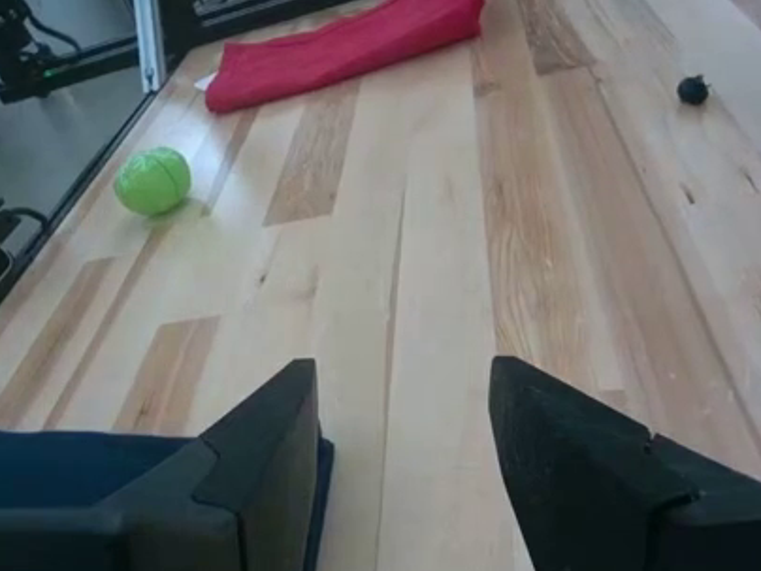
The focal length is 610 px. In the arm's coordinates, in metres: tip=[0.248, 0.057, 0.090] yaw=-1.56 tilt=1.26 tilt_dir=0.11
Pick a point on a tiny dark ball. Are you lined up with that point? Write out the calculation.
Tiny dark ball: at (694, 89)
Where the gripper would land if it went straight down: below the picture
Offset right in the picture: about 0.156 m
Offset up in the picture: about 0.246 m
Picture right, in the arm's axes = (cos(yaw), sin(yaw)) = (cos(-1.56), sin(-1.56)) = (0.011, -1.000)
Picture up, in the arm's axes = (-sin(yaw), cos(yaw)) = (1.000, 0.011)
Move = offset right * picture right + offset up * picture up = 0.156 * (0.011, -1.000) + 0.246 * (1.000, 0.011) = (0.248, -0.153) m
Target = tip + move = (0.248, 0.057) + (0.248, -0.153) = (0.496, -0.096) m
Length of the move = sqrt(0.248^2 + (-0.153)^2) = 0.291 m
Lined up (within 0.02 m)? 0.291 >= 0.02, so no
